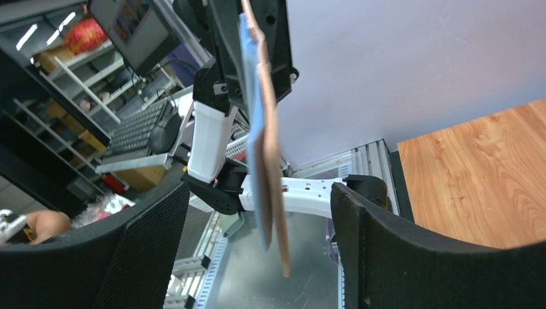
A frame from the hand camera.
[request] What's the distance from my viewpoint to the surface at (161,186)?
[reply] roughly 379.0 cm
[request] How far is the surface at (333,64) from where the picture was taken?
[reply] roughly 65.0 cm
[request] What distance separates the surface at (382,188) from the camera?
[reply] roughly 45.7 cm
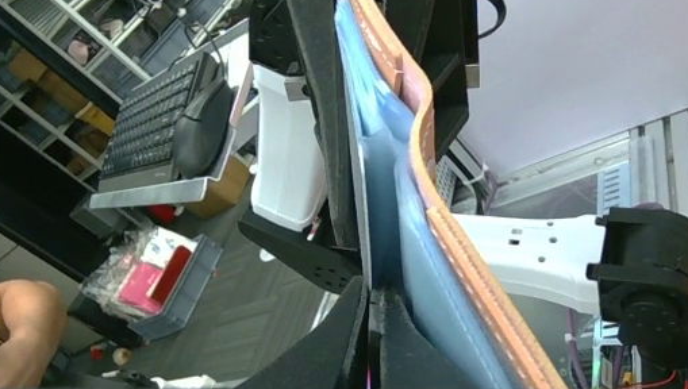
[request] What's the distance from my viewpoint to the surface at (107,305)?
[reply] roughly 360.3 cm
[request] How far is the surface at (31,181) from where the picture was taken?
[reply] roughly 429.7 cm
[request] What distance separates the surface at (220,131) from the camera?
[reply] roughly 54.6 cm
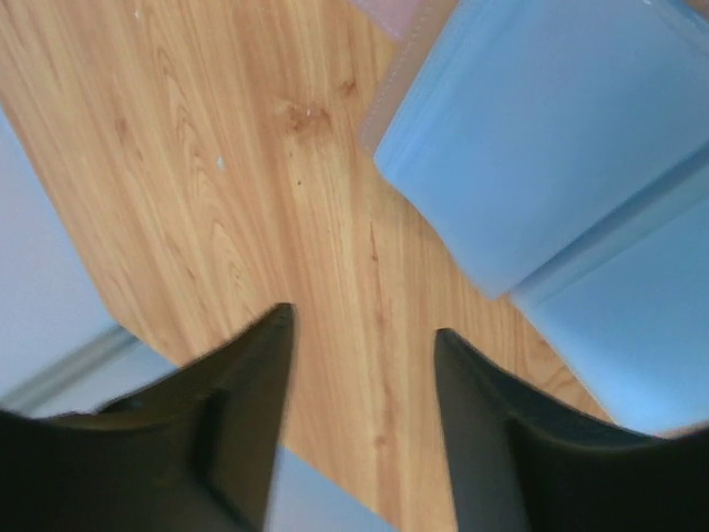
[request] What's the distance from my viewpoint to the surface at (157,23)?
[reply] roughly 23.4 cm
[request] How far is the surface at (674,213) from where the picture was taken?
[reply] roughly 11.7 cm
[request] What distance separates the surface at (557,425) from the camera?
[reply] roughly 7.2 cm
